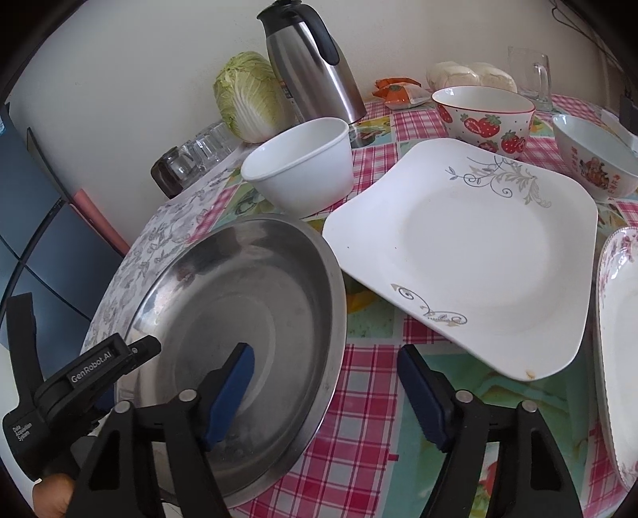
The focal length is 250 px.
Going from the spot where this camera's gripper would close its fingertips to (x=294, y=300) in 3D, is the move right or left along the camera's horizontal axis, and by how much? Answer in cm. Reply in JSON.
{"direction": "left", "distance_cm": 2.1}

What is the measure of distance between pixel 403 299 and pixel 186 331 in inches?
7.56

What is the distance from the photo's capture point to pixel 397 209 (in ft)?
0.56

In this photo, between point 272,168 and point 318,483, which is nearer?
point 318,483

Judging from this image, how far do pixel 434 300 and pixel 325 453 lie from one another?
99 millimetres

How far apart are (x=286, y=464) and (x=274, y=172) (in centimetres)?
18.7

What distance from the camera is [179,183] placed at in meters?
0.49

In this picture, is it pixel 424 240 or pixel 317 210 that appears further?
pixel 317 210

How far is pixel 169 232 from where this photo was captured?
377 mm

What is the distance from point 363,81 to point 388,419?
0.62m

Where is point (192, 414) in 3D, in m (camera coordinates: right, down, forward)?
(-0.043, 0.044, 0.063)

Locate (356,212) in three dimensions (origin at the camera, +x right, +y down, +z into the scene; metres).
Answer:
(0.023, -0.046, 0.163)

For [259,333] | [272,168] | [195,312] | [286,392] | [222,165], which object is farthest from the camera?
[222,165]

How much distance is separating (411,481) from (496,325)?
0.09 meters

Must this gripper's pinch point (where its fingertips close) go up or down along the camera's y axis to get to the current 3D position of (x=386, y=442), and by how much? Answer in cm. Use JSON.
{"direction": "down", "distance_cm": 4.2}

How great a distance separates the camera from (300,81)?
0.979 ft

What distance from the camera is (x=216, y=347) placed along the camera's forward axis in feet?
0.57

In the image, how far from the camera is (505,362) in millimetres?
74

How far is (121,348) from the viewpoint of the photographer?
0.370 ft

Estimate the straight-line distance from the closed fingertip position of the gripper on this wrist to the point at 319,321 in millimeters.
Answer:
22

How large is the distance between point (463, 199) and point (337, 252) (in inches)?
4.40

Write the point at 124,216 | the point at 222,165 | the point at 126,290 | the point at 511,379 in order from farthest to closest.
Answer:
the point at 124,216 → the point at 222,165 → the point at 126,290 → the point at 511,379

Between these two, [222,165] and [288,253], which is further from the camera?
[222,165]

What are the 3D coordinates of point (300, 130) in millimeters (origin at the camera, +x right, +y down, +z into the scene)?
(-25, -169, 238)

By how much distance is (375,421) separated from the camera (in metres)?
0.11

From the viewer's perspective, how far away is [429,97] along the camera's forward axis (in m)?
0.29

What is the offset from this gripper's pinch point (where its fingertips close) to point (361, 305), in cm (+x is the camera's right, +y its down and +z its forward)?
(2.3, -2.1, 2.1)
